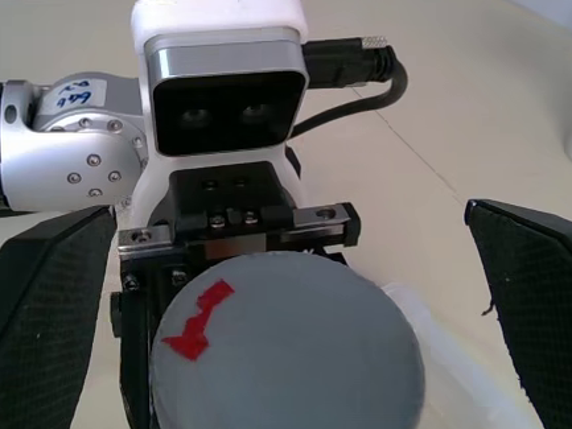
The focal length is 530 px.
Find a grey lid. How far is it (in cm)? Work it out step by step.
Position in the image: (301, 397)
Edge pixels: (152, 371), (423, 371)
Apparent size = 423 - 152 = 271 px
Physical size: about 4.2 cm
Depth = focal length * physical size / apparent size = 530 * 4.2 / 271 = 8.2 cm
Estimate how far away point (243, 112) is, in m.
0.143
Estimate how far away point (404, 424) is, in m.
0.075
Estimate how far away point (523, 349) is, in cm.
8.4
